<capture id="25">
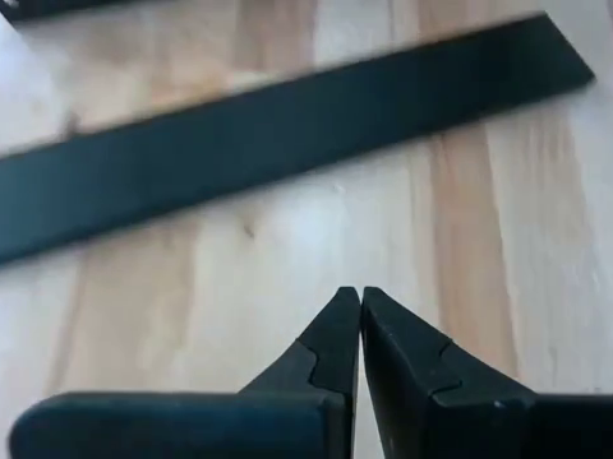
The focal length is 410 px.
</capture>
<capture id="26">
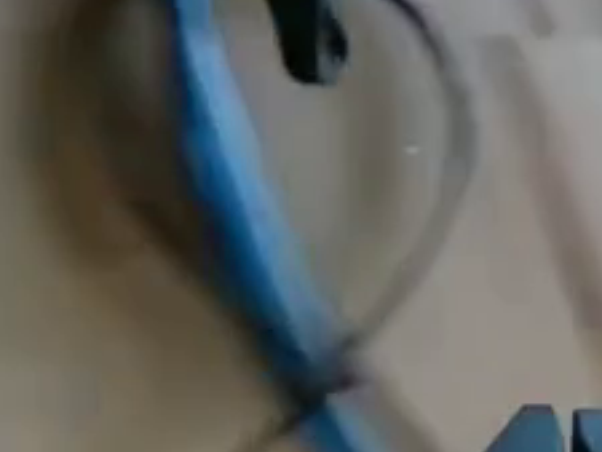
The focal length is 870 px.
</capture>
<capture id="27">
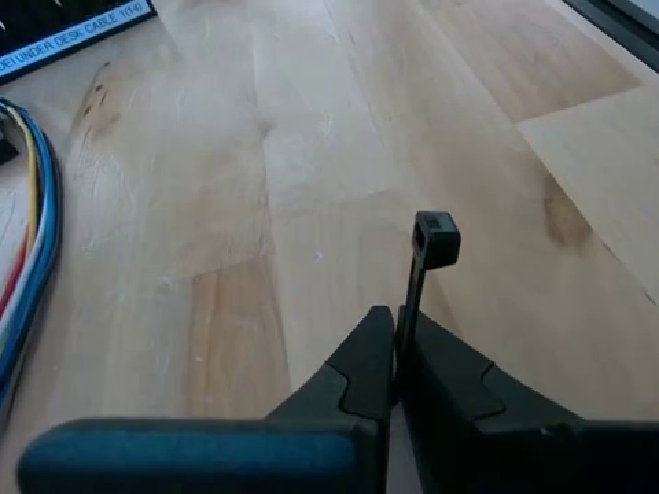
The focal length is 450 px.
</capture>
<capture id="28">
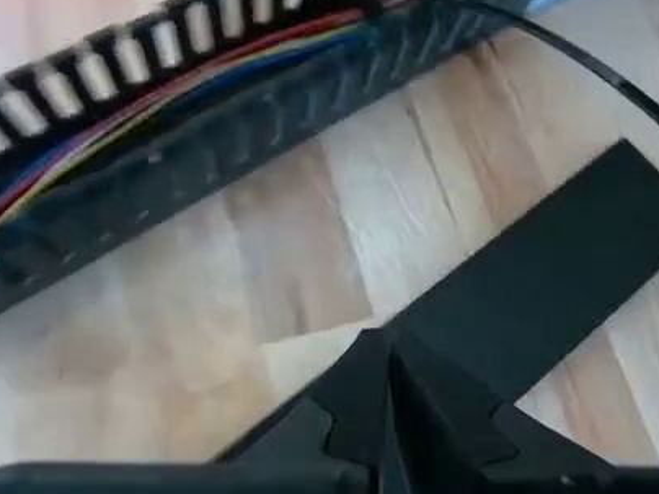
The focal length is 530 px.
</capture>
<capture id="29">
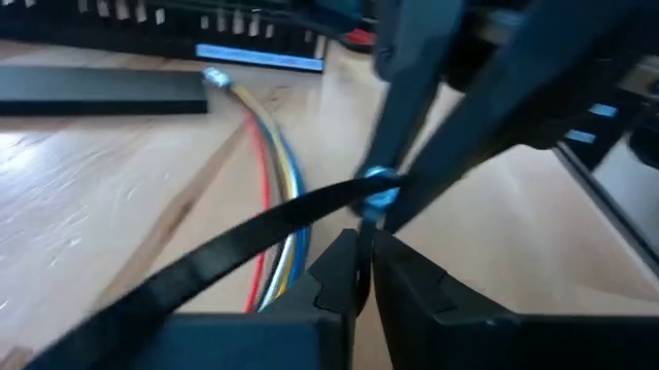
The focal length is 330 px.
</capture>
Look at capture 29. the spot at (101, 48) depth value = 26.5 centimetres
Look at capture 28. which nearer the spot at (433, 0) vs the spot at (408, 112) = The spot at (433, 0)
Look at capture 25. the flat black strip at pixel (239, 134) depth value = 20.3 centimetres
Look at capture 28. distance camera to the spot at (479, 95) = 23.6 centimetres
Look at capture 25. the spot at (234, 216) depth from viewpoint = 18.9 centimetres
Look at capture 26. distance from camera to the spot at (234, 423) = 13.5 centimetres
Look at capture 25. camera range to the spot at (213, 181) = 19.3 centimetres
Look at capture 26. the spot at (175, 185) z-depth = 15.5 centimetres
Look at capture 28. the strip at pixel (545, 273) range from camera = 20.8 centimetres
